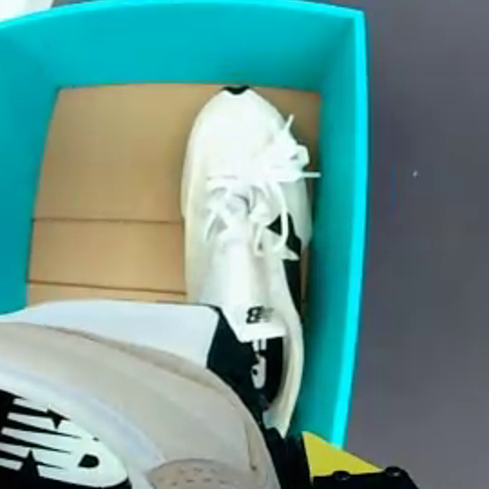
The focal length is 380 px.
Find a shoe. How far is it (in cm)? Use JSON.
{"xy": [245, 169], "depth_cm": 26.9}
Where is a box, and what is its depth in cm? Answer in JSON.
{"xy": [258, 42], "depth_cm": 26.4}
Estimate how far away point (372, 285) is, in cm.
37.0
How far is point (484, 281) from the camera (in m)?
0.38
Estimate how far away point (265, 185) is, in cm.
26.9
